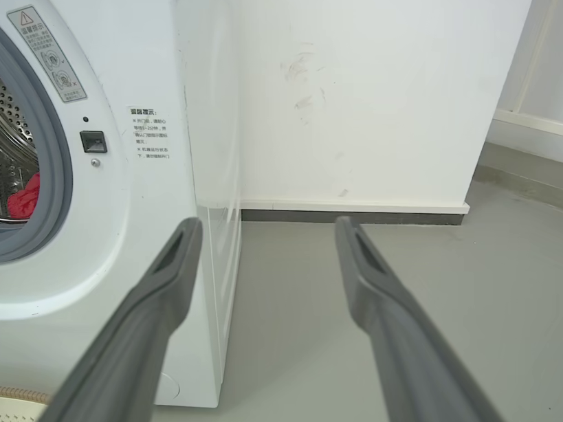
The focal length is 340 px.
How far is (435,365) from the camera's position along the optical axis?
6.8 cm

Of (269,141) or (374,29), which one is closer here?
(374,29)

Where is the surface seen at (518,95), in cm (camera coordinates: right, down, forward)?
(92.5, -45.1, 135.6)

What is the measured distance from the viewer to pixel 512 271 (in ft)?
2.990

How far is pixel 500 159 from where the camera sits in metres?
1.423

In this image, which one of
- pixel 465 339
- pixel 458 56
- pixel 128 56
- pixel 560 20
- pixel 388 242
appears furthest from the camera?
pixel 560 20

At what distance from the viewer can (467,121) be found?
2.972 feet

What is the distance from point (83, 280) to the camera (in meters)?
0.419

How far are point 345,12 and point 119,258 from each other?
2.388 feet

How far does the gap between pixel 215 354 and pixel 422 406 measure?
49.0 cm

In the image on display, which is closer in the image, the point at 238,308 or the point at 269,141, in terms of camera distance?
the point at 238,308

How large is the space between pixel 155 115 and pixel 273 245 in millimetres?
715

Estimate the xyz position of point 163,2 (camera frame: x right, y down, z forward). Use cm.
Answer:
(-9.0, -15.8, 24.8)

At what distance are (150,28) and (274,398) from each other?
1.950 feet

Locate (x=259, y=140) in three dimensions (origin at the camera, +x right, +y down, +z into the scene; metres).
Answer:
(-0.064, -0.197, 0.940)

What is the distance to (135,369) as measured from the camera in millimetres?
67

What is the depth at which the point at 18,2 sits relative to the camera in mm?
259

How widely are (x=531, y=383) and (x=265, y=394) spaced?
498 millimetres

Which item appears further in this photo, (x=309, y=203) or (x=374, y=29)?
(x=309, y=203)

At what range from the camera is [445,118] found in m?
0.902

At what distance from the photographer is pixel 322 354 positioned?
0.683m

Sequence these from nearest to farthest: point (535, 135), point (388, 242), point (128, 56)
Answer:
point (128, 56), point (388, 242), point (535, 135)

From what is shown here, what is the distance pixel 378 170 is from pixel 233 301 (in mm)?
541
